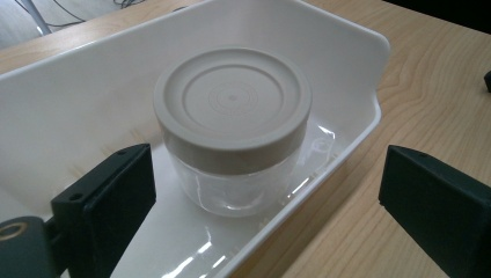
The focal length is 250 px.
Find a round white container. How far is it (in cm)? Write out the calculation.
Location: (232, 97)
Opposite edges: (171, 156), (311, 99)
Apparent size = √((311 - 171)² + (156 - 99)²) = 151 px
True size ≈ 7.3 cm
Depth = focal length · true size / apparent size = 250 · 7.3 / 151 = 12.1 cm
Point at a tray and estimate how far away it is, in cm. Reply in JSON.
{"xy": [77, 114], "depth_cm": 16.4}
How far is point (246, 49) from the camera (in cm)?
14.9
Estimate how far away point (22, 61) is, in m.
0.298
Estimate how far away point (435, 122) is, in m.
0.235
